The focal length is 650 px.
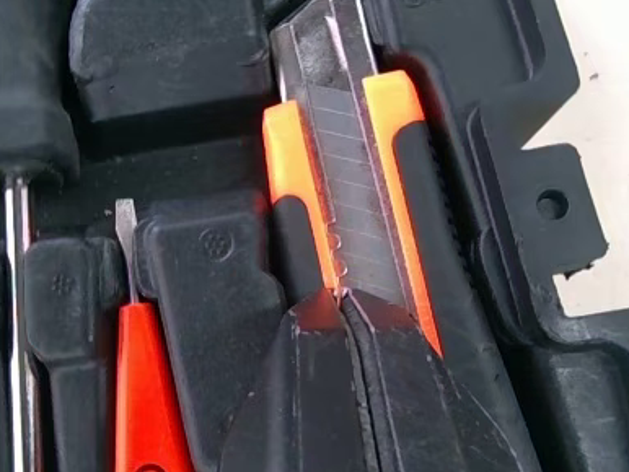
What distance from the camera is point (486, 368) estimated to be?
0.10m

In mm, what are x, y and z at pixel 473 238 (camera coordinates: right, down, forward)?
(26, 1, 106)

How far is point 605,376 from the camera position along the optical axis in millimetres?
93

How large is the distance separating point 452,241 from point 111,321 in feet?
0.19

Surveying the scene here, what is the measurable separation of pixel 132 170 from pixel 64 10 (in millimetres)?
31

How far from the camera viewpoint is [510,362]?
10.3cm

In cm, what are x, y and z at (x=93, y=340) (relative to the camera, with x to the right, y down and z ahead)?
(-3.5, 1.7, 10.0)

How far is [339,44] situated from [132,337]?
0.06 meters

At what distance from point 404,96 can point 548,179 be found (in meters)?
0.03

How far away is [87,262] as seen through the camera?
0.10m

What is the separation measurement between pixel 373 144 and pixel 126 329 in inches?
2.03

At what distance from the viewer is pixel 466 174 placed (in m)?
0.11

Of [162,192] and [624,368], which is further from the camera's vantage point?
[162,192]

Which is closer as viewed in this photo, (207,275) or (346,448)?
(346,448)

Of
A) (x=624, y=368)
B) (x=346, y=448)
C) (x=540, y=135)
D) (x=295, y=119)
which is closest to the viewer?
(x=346, y=448)

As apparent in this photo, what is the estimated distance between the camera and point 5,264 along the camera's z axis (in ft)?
0.35

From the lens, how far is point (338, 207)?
0.11 m

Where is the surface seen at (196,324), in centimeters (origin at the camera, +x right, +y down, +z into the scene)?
(-1.9, 1.4, 10.0)

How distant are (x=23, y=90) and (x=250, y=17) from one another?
0.04m

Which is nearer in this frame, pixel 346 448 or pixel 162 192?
pixel 346 448

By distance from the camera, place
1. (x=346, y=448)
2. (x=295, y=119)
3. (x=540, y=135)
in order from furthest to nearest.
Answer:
(x=540, y=135) > (x=295, y=119) > (x=346, y=448)

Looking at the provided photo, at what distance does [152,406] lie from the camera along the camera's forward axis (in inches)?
3.88

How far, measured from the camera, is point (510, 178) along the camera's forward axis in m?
0.10
